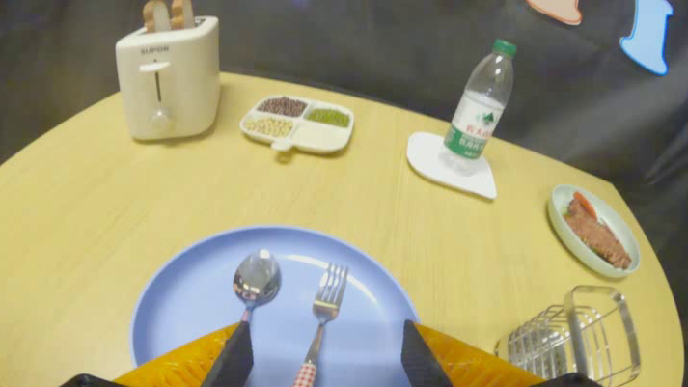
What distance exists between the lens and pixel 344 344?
21.0 centimetres

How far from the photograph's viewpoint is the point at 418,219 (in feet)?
1.156

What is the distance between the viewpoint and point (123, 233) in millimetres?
255

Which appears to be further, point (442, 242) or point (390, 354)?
point (442, 242)

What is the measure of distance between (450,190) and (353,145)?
15.7 centimetres

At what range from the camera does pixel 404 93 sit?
2.147 feet

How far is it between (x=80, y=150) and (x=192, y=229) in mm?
272

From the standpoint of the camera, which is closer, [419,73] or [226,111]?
[226,111]

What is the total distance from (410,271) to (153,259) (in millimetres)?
239

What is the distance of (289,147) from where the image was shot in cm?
39.1

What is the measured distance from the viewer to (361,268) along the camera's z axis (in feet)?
0.855

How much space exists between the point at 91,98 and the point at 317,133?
719 millimetres

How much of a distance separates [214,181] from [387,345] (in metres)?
0.266

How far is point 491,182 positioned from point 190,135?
44.2cm

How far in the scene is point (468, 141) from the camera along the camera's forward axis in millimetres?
414

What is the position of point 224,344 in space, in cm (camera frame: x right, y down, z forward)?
(-5.1, 7.3, 11.4)

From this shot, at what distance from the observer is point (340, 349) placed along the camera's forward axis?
0.675ft

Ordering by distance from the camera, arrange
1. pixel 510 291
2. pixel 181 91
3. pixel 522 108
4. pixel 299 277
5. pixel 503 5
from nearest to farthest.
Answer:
pixel 299 277 < pixel 510 291 < pixel 181 91 < pixel 503 5 < pixel 522 108

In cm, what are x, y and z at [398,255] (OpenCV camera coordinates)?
(5.3, 6.9, 30.3)

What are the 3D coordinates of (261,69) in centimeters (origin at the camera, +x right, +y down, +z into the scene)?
(-19.4, -34.0, 67.9)

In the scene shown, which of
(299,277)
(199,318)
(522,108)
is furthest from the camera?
(522,108)

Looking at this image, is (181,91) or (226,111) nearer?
(181,91)

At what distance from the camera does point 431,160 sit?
1.509ft
